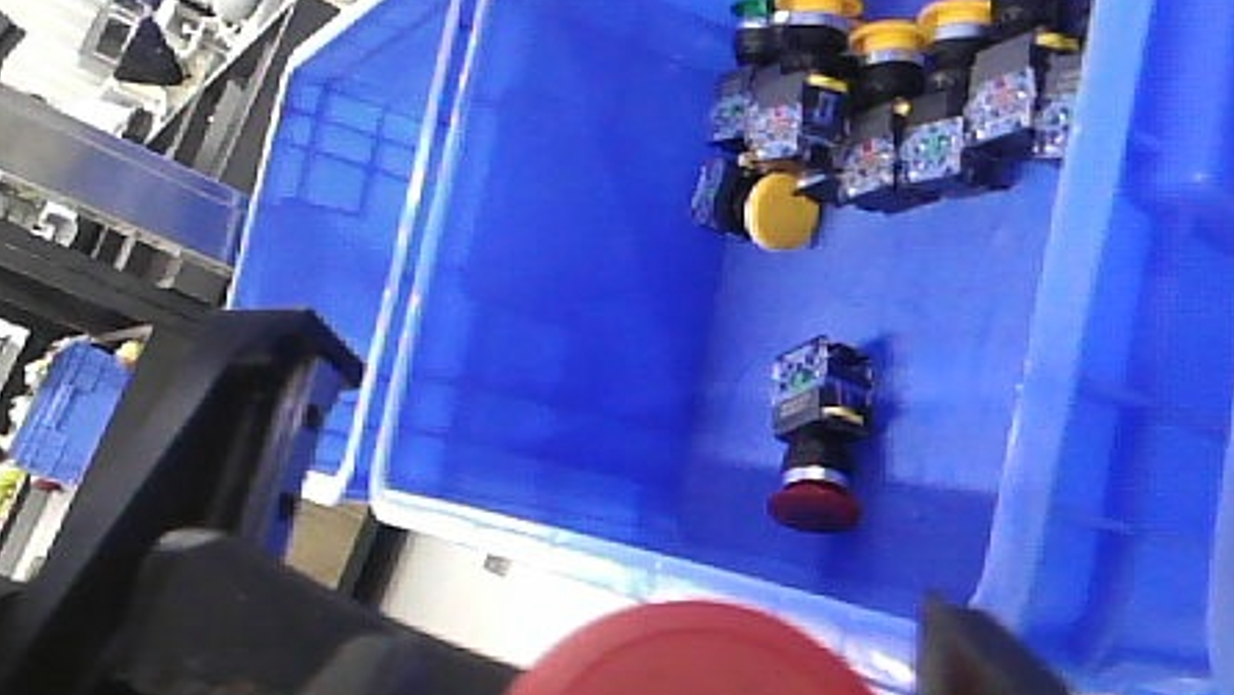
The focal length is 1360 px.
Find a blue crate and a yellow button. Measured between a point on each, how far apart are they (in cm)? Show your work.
Blue crate: at (355, 148), depth ≈ 109.8 cm
Yellow button: at (778, 214), depth ≈ 64.3 cm
Offset in the image plane ≈ 31.0 cm
Depth offset = 109.8 - 64.3 = 45.5 cm
Total distance = √(offset in the image plane² + depth offset²) = √(31.0² + 45.5²) = 55.1 cm
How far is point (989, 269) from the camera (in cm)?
54.5
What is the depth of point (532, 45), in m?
0.670
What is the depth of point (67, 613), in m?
0.172
